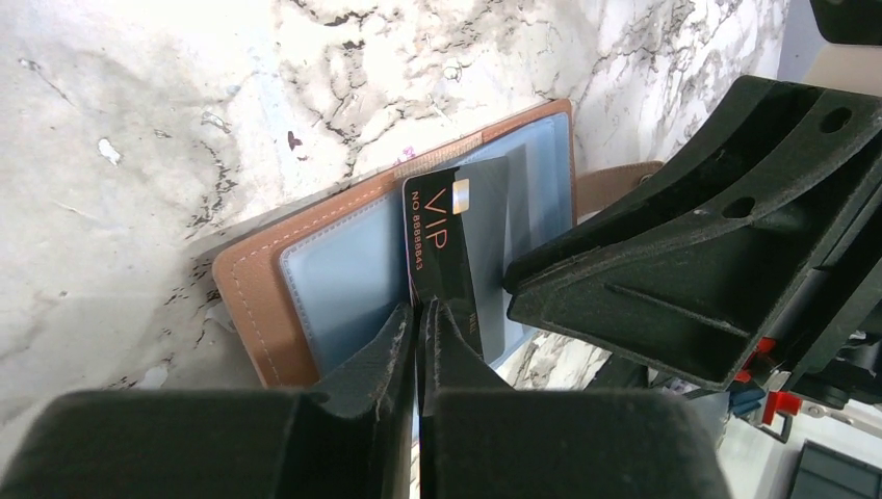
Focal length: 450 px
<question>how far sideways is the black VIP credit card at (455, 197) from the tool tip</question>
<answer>Measured left/right from the fingertips, the black VIP credit card at (455, 197) sits 1.1 cm right.</answer>
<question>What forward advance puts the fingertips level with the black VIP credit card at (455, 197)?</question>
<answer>Along the tool axis, the black VIP credit card at (455, 197) sits beyond the tool tip by 3.0 cm.</answer>
